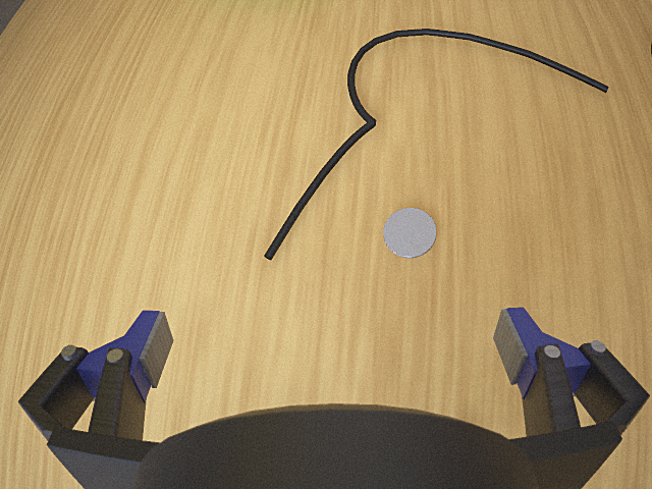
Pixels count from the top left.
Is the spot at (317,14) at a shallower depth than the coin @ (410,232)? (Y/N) N
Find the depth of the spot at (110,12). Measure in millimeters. Maybe 321 mm.
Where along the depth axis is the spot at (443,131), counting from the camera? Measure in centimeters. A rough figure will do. Around 20 cm.
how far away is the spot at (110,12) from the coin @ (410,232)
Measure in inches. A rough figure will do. About 14 in apart.
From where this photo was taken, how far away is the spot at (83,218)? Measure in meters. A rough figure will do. I'd say 0.23 m.
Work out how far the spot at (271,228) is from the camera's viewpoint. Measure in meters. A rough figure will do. That's 0.20 m.
